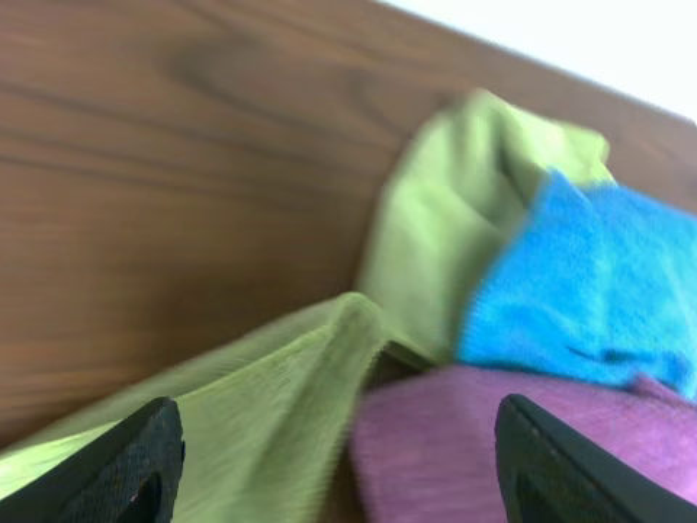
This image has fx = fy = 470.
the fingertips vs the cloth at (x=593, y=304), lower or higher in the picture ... lower
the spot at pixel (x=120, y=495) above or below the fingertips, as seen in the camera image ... below
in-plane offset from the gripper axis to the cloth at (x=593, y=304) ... right by 11.3 centimeters, down by 3.2 centimeters
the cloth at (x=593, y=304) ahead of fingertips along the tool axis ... 10.7 centimeters
